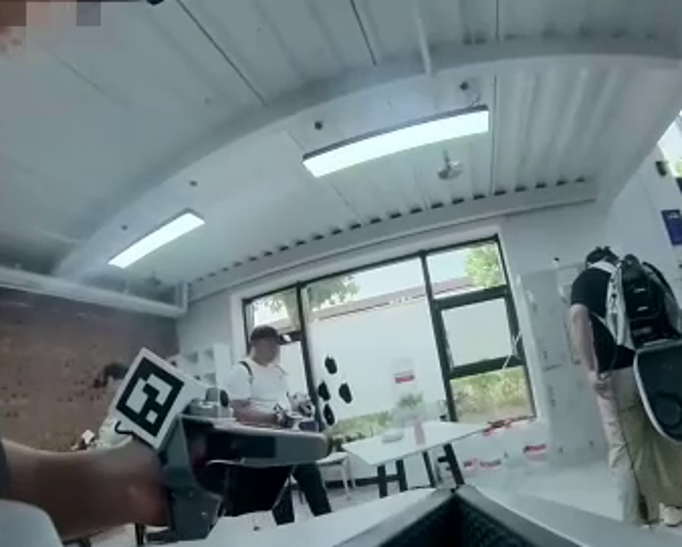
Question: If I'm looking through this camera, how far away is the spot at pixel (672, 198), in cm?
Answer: The camera is 234.5 cm from the spot at pixel (672, 198).

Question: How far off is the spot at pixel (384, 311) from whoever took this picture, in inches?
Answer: It's roughly 150.8 in from the lens.

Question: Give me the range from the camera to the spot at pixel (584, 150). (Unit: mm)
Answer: Its depth is about 2350 mm.

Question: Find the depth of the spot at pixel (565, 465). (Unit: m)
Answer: That's 1.813 m.

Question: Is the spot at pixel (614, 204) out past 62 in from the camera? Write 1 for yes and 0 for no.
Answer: 1

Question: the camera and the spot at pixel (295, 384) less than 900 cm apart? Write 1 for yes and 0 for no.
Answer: 1

